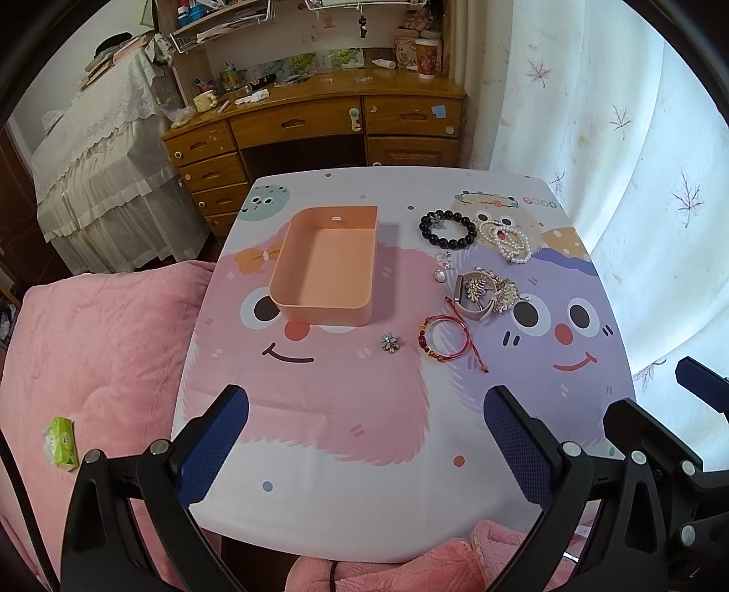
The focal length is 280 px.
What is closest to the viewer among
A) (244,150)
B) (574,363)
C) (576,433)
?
(576,433)

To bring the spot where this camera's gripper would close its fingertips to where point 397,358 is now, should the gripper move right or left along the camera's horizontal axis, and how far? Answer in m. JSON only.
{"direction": "right", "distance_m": 0.042}

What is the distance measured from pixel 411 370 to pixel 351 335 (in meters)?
0.087

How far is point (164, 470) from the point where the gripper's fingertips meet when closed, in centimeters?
9.5

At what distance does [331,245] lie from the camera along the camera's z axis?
428mm

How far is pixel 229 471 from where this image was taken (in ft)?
0.880

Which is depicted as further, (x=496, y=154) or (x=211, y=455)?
(x=496, y=154)

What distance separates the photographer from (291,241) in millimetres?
395

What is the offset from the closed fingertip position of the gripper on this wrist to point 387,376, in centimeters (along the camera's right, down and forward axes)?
(2.9, 4.3, 18.9)

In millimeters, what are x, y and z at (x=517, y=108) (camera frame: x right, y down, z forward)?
(345, -448, 434)

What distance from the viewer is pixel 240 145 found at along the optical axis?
0.880 meters

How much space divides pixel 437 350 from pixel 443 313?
0.173ft

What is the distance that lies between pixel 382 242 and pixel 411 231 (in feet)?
0.178

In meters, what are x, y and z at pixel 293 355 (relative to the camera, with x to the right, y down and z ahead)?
(-0.088, 0.058, 0.342)

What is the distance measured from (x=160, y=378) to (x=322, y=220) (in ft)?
1.626

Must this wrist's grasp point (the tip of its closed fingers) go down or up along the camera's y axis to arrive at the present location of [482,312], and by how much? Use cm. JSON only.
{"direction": "up", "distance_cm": 3.1}

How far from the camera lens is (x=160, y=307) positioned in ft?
1.840

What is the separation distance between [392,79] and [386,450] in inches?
44.76

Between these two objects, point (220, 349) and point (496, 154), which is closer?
point (220, 349)

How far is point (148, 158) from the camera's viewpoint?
0.832 m

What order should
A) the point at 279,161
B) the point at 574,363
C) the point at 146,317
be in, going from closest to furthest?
the point at 574,363, the point at 146,317, the point at 279,161

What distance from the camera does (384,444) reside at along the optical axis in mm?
279

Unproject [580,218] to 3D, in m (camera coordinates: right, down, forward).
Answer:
(0.424, -0.177, 0.404)

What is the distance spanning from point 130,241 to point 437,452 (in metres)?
1.733

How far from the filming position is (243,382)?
32.7 centimetres

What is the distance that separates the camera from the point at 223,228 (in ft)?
4.179

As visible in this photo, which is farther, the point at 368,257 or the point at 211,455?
the point at 368,257
